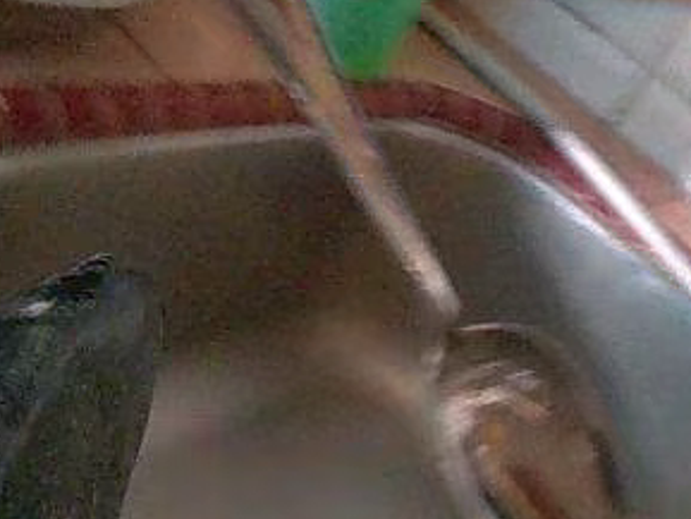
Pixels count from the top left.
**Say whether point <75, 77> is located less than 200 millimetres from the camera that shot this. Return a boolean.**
false

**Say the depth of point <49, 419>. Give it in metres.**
Close to 0.070 metres.

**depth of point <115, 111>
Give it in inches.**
12.5 inches from the camera.

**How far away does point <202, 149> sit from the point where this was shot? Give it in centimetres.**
Roughly 35.0 centimetres from the viewpoint.

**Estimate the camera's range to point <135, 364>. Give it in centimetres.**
Roughly 9.0 centimetres from the viewpoint.

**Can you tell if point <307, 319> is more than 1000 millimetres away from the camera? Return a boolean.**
false

